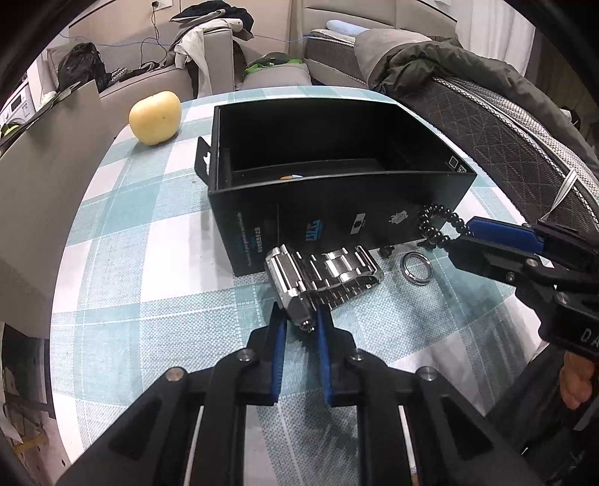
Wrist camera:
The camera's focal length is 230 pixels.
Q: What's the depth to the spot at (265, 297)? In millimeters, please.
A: 143mm
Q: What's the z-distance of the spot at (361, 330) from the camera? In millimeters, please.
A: 133mm
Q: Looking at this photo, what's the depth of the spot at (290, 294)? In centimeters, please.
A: 10.2cm
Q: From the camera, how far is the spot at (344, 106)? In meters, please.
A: 0.175m
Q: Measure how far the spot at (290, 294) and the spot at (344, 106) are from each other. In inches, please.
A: 6.9in
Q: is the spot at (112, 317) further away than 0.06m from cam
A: yes
